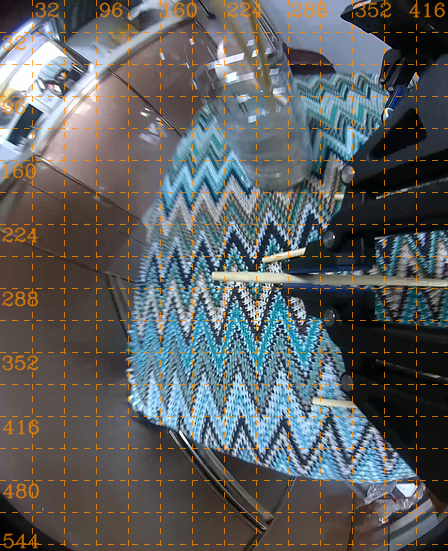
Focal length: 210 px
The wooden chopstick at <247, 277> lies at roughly thirteen centimetres from the camera.
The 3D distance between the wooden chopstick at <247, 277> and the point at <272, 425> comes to thirteen centimetres.
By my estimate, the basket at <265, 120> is twelve centimetres from the camera.
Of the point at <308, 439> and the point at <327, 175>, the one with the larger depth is the point at <327, 175>.
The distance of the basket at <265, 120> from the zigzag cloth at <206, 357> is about twenty-one centimetres.
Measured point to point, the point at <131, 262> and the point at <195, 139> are thirty-nine centimetres apart.
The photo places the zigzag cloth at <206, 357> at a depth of nineteen centimetres.
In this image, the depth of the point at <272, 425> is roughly fifteen centimetres.
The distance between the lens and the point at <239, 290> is twenty centimetres.
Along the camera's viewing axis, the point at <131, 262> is fifty-six centimetres out.
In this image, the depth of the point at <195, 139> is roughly thirty-one centimetres.
